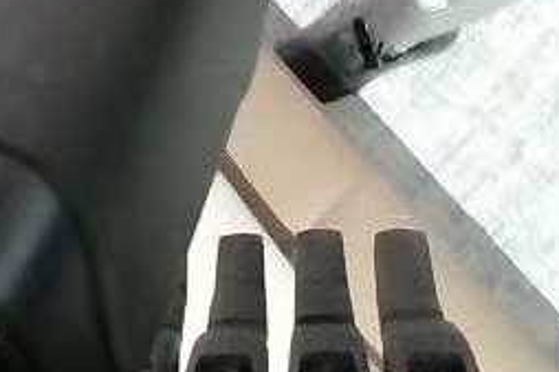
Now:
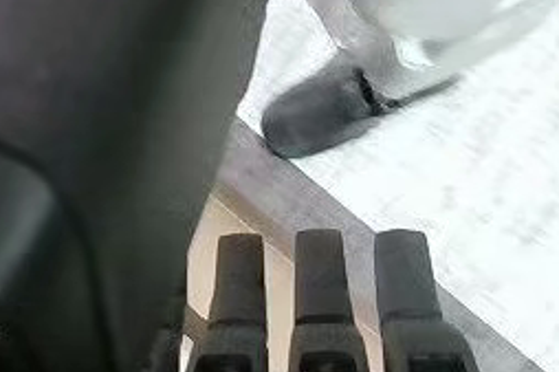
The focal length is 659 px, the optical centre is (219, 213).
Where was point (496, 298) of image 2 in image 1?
[546, 263]
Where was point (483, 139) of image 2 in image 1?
out of view
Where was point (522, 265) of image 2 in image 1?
out of view
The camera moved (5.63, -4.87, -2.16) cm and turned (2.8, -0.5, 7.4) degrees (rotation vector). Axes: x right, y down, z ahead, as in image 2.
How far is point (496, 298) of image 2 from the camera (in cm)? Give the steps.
In image 1: (546, 263)
Lens distortion: small
With the camera's turn undone = (546, 263) rotated by (-2.8, 0.5, -7.4) degrees = (560, 252)
Disparity in x = 560 - 496 = 64 px
Pixels from centre = 560 - 219 = 341 px
Depth = (focal length * move right - pixels from centre * move ahead) / disparity = (659 * 5.63 - 341 * (-2.16)) / 64 = (3710.17 - (-736.56)) / 64 = 4446.73 / 64 = 69.5 cm
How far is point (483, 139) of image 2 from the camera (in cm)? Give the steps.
In image 1: out of view, so can't triangulate
Estimated depth: about 69.7 cm
